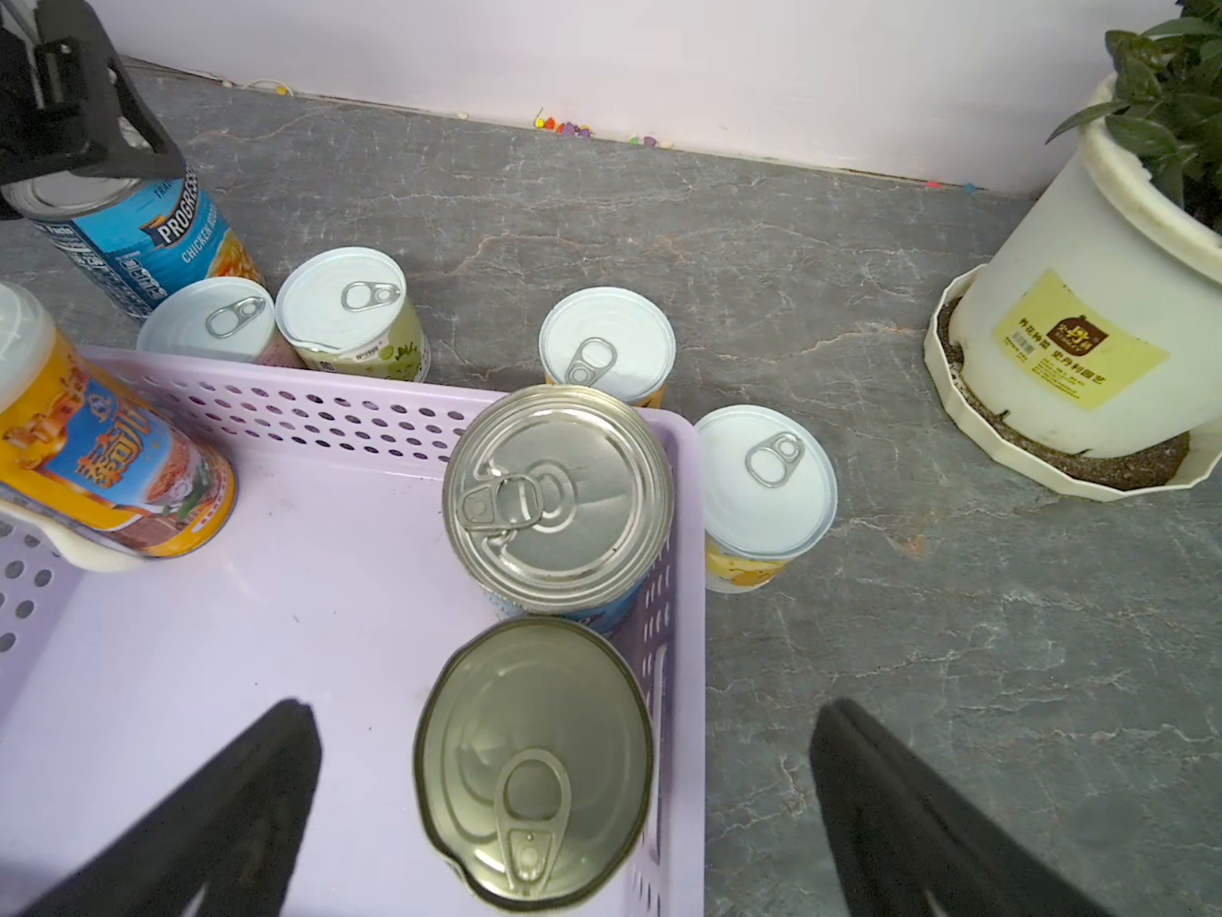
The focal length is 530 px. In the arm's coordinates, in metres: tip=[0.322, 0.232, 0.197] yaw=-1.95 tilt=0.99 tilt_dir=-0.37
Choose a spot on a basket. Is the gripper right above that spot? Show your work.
Basket: pixel (306, 401)
Where the gripper would land: (564, 747)
Offset right in the image ≈ -0.130 m
Offset up in the image ≈ 0.143 m
Image right, in the arm's axes = (cos(yaw), sin(yaw)) = (cos(-1.95), sin(-1.95)) = (-0.370, -0.929)
Image up, in the arm's axes = (-sin(yaw), cos(yaw)) = (0.929, -0.370)
Move = offset right * image right + offset up * image up = -0.130 * (-0.370, -0.929) + 0.143 * (0.929, -0.370) = (0.181, 0.068) m
Goal = tip + move = (0.322, 0.232) + (0.181, 0.068) = (0.503, 0.300) m
Length of the move = sqrt(0.181^2 + 0.068^2) = 0.193 m
Lined up (within 0.02 m)? 0.193 >= 0.02, so no
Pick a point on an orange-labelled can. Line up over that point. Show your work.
Orange-labelled can: pixel (33, 439)
Where the gripper would land: (564, 747)
Offset right in the image ≈ -0.200 m
Offset up in the image ≈ 0.093 m
Image right, in the arm's axes = (cos(yaw), sin(yaw)) = (cos(-1.95), sin(-1.95)) = (-0.370, -0.929)
Image up, in the arm's axes = (-sin(yaw), cos(yaw)) = (0.929, -0.370)
Move = offset right * image right + offset up * image up = -0.200 * (-0.370, -0.929) + 0.093 * (0.929, -0.370) = (0.160, 0.151) m
Goal = tip + move = (0.322, 0.232) + (0.160, 0.151) = (0.482, 0.383) m
Length of the move = sqrt(0.160^2 + 0.151^2) = 0.220 m
Lined up before the move (within 0.02 m)? 0.220 >= 0.02, so no
